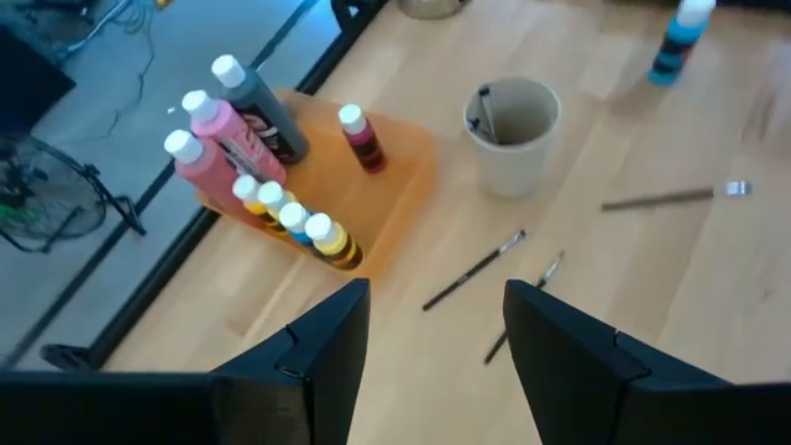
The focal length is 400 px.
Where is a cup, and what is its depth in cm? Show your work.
Position in the image: (517, 97)
Opposite edges: (488, 188), (524, 78)
Apparent size = √((524 − 488)² + (188 − 78)²) = 116 px
Real size ≈ 11.8 cm
Distance = focal length × real size ÷ apparent size = 400 × 11.8 ÷ 116 = 40.7 cm
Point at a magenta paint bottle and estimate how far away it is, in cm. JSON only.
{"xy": [218, 124], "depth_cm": 42.5}
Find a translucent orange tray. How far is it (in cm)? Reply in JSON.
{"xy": [375, 203], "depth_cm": 50.2}
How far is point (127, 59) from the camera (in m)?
2.322
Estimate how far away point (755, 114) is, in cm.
43.6
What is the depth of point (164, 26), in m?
2.375
